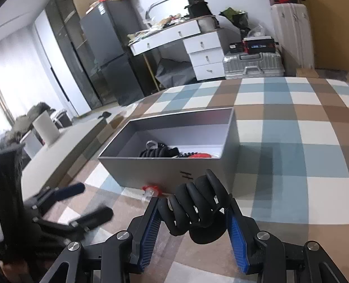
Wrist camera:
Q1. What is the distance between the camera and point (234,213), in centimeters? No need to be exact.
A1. About 9 centimeters

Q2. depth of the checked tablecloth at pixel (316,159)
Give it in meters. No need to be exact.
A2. About 0.17 meters

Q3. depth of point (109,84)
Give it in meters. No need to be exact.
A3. About 2.13 meters

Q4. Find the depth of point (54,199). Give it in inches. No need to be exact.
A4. About 8 inches

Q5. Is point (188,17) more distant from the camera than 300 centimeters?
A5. No

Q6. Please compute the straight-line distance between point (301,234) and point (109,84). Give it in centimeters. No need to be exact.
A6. About 242 centimeters

